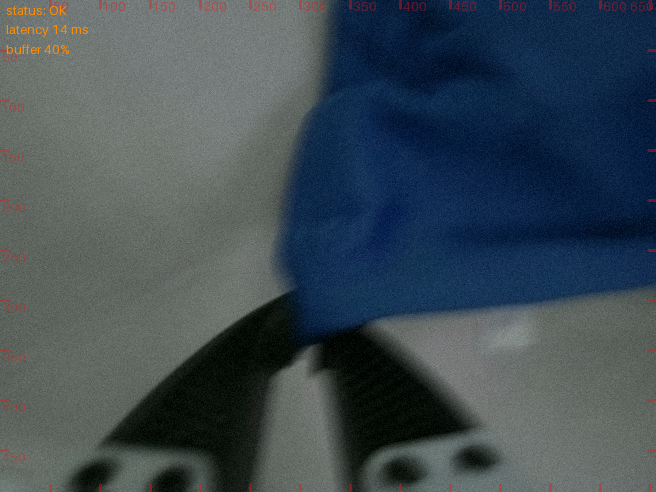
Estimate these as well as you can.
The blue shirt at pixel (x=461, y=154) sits 5.9 in from the camera.
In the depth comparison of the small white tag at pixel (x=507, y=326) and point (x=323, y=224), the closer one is point (x=323, y=224).
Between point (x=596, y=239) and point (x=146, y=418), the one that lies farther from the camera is point (x=596, y=239).
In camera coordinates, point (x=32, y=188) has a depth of 6.5 in.
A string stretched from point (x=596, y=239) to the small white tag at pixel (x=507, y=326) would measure 1.7 in.
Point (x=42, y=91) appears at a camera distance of 6.1 in.
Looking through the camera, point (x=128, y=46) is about 5.8 in away.
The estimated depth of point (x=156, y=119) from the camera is 6.1 in.
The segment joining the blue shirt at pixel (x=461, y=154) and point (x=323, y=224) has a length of 2.0 in.
